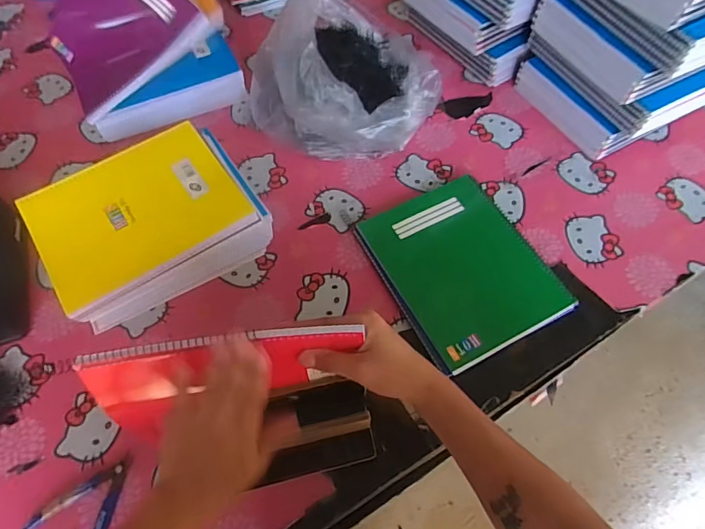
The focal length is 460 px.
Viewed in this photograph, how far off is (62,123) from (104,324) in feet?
1.43

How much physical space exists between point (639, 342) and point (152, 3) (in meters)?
1.62

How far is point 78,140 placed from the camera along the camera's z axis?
0.81 meters

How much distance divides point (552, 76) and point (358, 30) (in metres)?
0.34

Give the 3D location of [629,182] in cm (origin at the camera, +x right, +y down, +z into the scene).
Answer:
(44.8, -13.2, 74.6)

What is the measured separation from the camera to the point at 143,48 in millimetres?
788

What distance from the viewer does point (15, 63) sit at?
0.92 meters

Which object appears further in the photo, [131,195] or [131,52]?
[131,52]

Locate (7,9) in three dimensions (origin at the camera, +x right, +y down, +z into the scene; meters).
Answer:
(-0.762, -0.563, 1.017)

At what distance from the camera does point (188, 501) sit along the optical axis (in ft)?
1.30

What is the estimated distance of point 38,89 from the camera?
34.59 inches

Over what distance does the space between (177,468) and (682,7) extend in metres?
0.72

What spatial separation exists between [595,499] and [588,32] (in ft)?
4.34

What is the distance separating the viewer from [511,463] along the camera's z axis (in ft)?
1.34

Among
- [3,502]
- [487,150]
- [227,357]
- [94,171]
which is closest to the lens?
[227,357]

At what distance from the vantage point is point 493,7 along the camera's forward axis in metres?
0.74

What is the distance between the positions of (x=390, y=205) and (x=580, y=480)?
1.18 metres

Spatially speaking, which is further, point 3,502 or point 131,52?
point 131,52

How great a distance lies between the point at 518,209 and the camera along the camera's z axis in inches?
28.43

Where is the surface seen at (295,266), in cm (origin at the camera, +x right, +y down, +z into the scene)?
(-8.4, 0.2, 67.5)

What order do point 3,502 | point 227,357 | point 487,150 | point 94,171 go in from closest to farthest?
point 227,357 < point 3,502 < point 94,171 < point 487,150

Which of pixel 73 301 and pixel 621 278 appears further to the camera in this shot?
pixel 621 278

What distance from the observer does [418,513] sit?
133.5 cm
